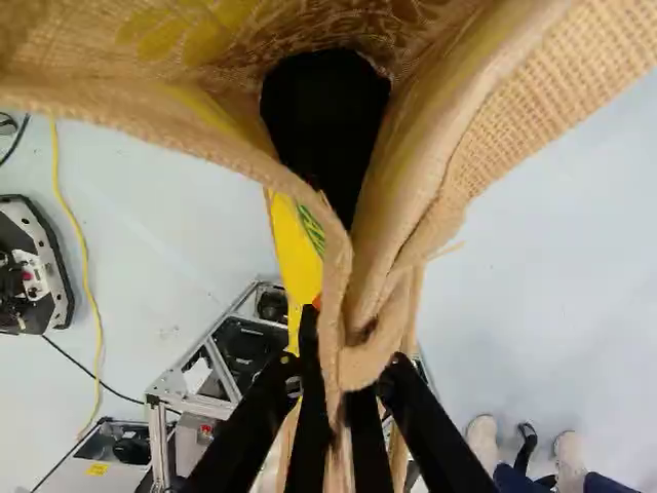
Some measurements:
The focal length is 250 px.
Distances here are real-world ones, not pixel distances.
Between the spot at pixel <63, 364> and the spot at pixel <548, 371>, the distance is 2186 millimeters.
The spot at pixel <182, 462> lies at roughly 537 millimeters from the camera.
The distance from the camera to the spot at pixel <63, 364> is 1119 millimeters.
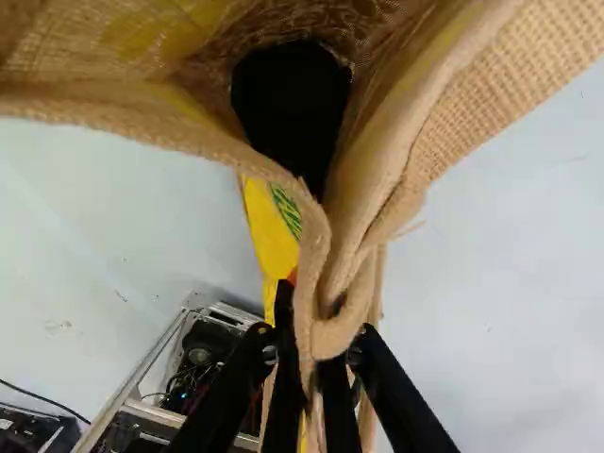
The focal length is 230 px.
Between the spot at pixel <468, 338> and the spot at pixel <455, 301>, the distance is 157 millimeters.
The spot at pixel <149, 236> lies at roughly 563 millimeters from the camera.
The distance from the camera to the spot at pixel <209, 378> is 518 millimeters.
